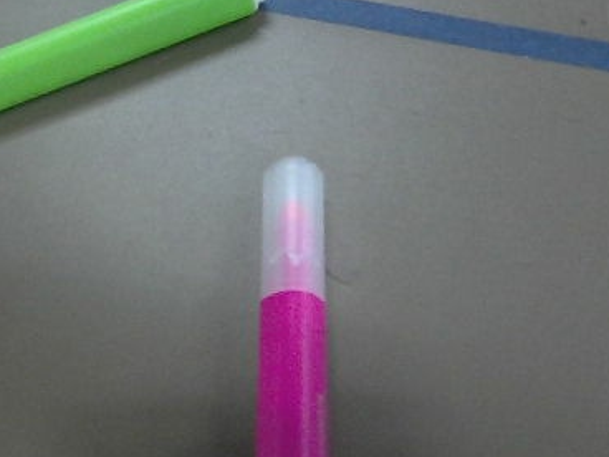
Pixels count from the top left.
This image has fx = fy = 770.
Operator: Which is closer: the surface at (444, 113), the surface at (71, 318)?
Robot: The surface at (71, 318)
